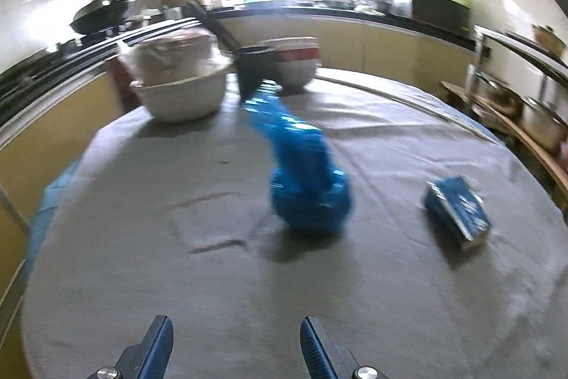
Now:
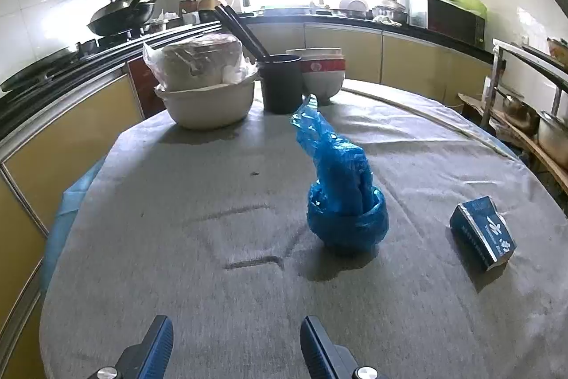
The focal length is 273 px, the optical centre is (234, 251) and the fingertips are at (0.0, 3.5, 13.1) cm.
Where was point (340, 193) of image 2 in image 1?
[299, 173]
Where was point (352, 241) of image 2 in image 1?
[315, 222]
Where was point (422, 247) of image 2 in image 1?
[391, 227]
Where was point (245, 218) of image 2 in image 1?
[212, 205]
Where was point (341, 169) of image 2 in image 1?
[296, 150]
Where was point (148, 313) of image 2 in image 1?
[120, 300]
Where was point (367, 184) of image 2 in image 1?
[325, 164]
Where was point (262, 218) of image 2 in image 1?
[229, 204]
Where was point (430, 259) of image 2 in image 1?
[400, 239]
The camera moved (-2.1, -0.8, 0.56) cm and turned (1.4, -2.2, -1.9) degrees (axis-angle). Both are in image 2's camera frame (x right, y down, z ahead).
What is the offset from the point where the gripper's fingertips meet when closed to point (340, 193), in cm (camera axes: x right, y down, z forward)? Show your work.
Match in image 1: (299, 173)
Lens distortion: too large to triangulate
Depth ≈ 17.9 cm
Right of the camera ≈ 7.5 cm
Down from the camera ≈ -4.1 cm
Offset = (right, down, depth) - fingertips = (7.5, -4.1, 17.9) - (0.0, 3.5, 13.1) = (7.5, -7.6, 4.8) cm
Is that point where the fingertips would close? no
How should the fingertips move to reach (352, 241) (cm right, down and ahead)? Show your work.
Match in image 1: (315, 222)
Lens distortion: too large to triangulate
Depth ≈ 21.0 cm
Right of the camera ≈ 9.7 cm
Down from the camera ≈ -0.8 cm
Offset = (right, down, depth) - fingertips = (9.7, -0.8, 21.0) - (0.0, 3.5, 13.1) = (9.7, -4.3, 7.9) cm
Is that point where the fingertips would close? no
